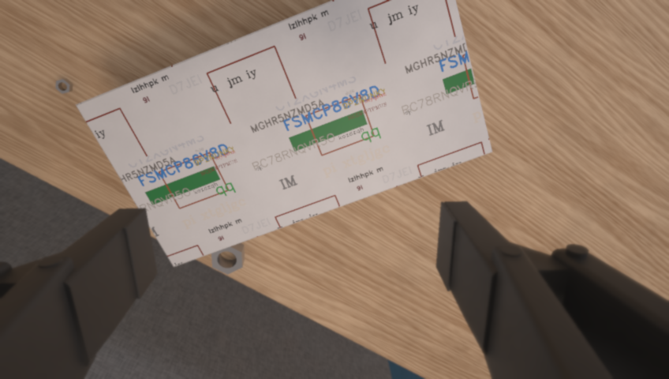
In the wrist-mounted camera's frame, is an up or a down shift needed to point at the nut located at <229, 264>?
down

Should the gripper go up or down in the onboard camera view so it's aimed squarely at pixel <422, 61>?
up

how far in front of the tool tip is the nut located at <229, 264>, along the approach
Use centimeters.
21.1 centimeters

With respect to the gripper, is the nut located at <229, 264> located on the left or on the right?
left

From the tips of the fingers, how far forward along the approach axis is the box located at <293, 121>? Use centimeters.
14.5 centimeters

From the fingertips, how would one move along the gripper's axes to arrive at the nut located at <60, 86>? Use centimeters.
18.6 centimeters to the left, then 2.3 centimeters up, then 20.9 centimeters forward

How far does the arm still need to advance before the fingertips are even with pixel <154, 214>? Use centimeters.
14.5 centimeters

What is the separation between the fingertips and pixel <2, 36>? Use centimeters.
30.9 centimeters

